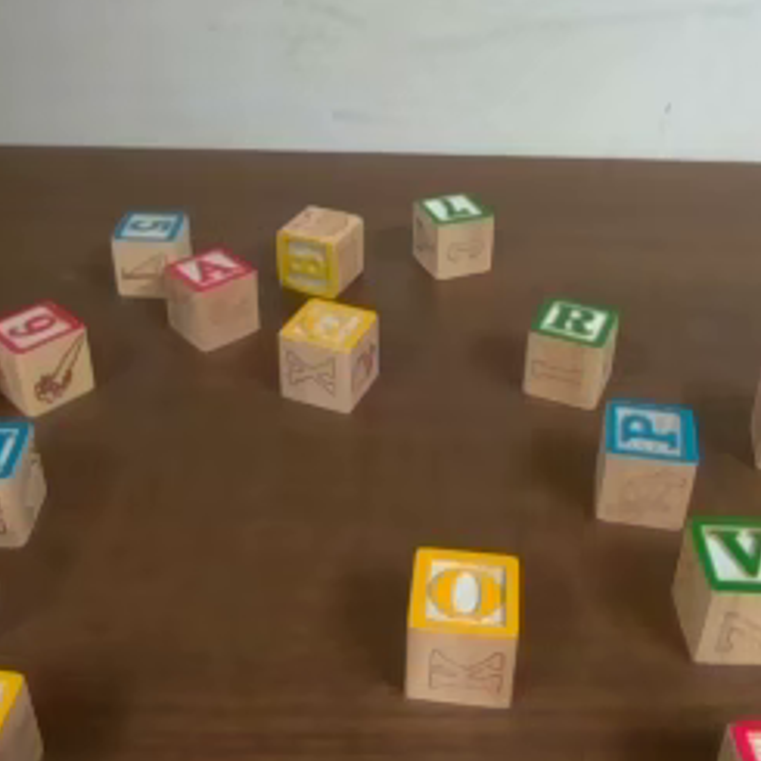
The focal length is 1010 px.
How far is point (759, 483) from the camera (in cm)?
37.1
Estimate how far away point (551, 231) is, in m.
0.54
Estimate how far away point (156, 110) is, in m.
0.63
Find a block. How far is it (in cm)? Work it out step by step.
Location: (461, 663)
Edges: (456, 704), (470, 555)
Span in the image = √((470 − 456)² + (704 − 555)²) = 150 px
Actual span ≈ 4.1 cm
Depth = focal length × actual span ÷ span in the image = 1010 × 4.1 ÷ 150 = 27.6 cm
